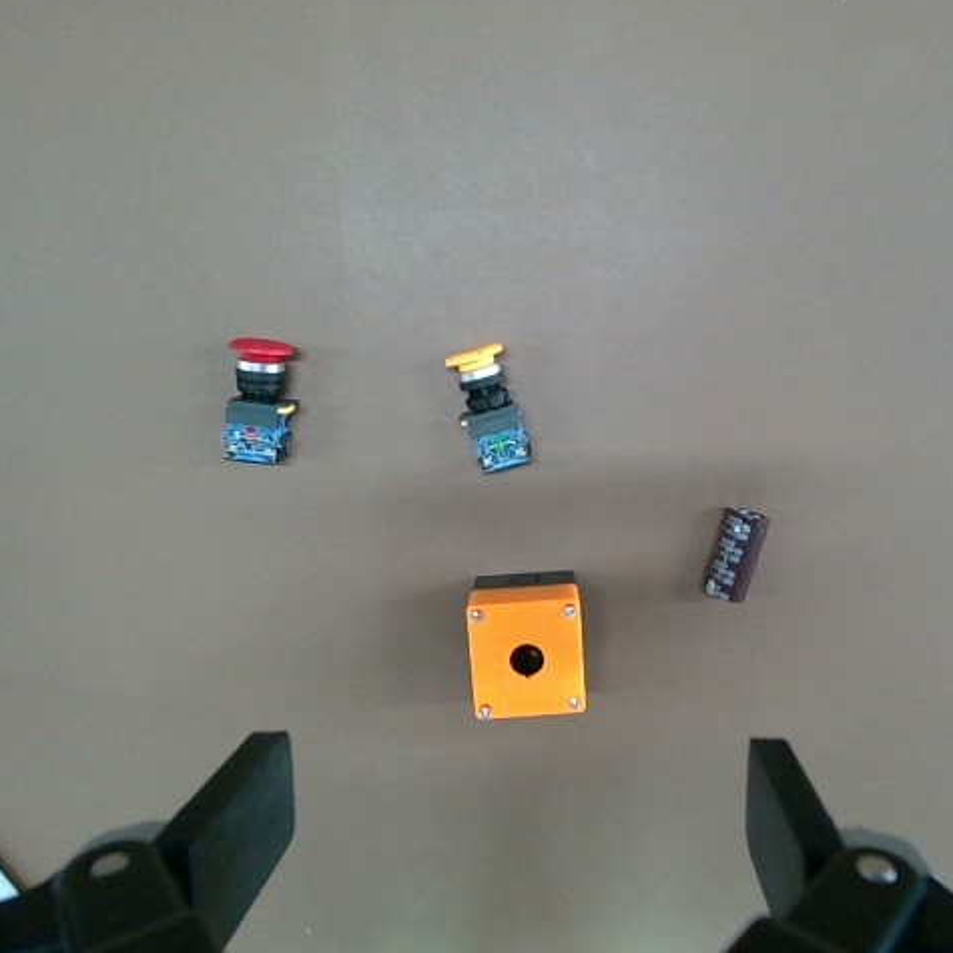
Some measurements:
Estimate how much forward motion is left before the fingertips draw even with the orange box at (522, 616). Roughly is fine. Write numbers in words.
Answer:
thirty-three centimetres
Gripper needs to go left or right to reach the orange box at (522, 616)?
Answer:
left
